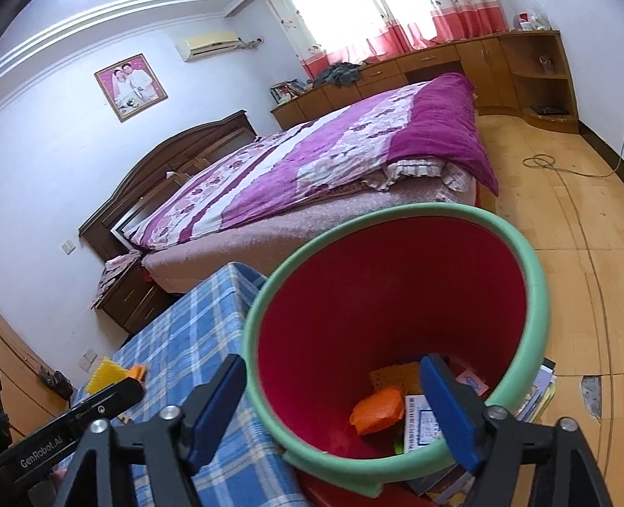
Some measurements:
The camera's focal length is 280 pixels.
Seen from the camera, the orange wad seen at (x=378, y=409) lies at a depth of 11.5 inches.
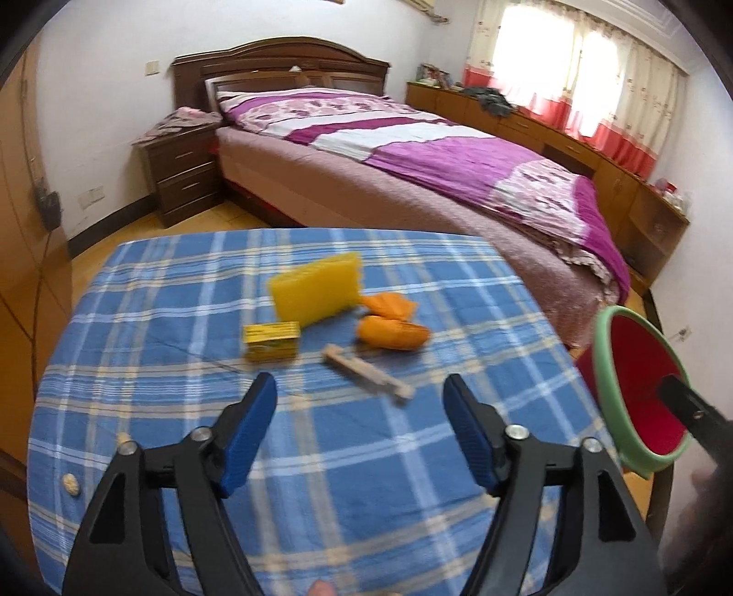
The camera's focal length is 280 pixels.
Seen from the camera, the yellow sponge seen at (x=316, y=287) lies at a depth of 8.7 inches.
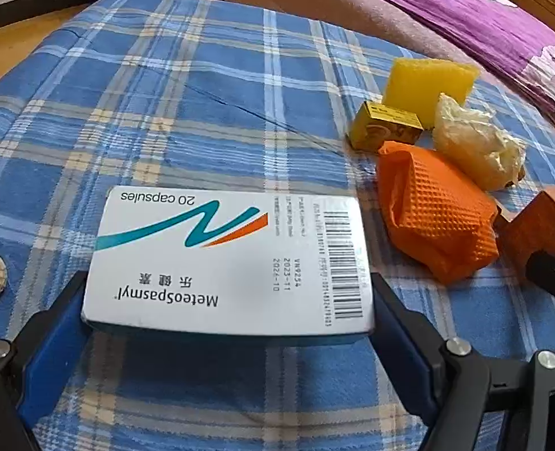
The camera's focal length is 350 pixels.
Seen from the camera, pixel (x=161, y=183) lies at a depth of 6.5 inches.
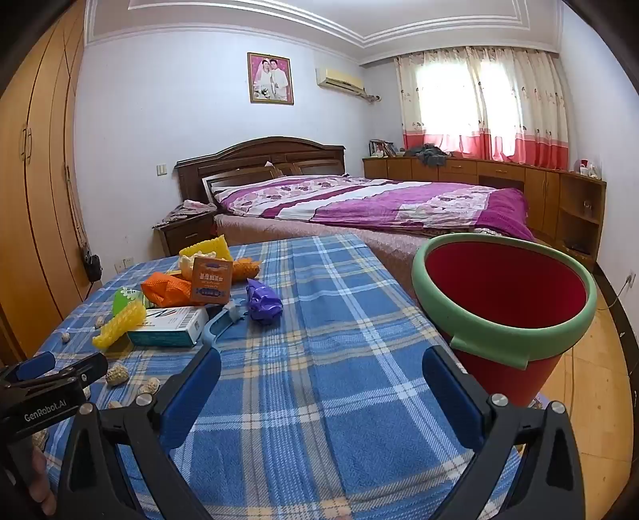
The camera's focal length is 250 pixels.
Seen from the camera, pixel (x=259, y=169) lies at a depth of 84.7 inches.
